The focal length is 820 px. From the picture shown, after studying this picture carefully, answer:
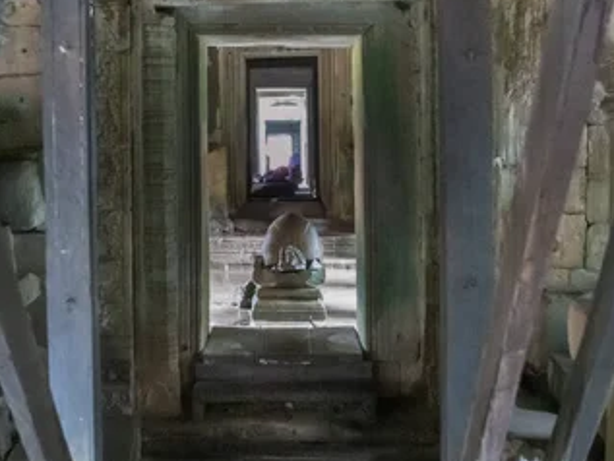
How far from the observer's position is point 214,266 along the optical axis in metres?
8.68

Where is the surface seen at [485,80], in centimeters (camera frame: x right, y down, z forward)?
(47, -39, 218)

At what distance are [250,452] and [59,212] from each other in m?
2.22

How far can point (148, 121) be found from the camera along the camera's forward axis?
4090 millimetres

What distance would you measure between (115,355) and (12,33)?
5.05ft

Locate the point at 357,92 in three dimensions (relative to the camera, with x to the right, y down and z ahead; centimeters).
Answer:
(29, -82, 485)

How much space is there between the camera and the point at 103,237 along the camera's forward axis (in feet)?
12.4

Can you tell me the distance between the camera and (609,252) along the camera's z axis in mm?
1133

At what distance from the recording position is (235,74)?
462 inches

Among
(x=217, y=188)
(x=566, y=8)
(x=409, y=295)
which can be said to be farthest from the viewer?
(x=217, y=188)

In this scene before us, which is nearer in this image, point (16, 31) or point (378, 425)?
point (16, 31)

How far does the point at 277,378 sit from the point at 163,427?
0.66 metres

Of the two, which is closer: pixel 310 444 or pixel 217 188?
pixel 310 444

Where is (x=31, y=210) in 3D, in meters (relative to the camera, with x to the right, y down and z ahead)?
(-0.98, -0.07, 2.88)

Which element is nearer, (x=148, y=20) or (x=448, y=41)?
(x=448, y=41)

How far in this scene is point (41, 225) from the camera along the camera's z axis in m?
2.94

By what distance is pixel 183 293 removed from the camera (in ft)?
14.1

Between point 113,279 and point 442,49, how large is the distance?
7.13ft

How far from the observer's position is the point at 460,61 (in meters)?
2.17

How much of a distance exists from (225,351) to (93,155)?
8.47 ft

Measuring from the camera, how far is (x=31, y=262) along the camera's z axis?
9.71 feet

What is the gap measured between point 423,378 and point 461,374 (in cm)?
211

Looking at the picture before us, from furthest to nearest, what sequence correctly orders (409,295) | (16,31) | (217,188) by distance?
(217,188), (409,295), (16,31)
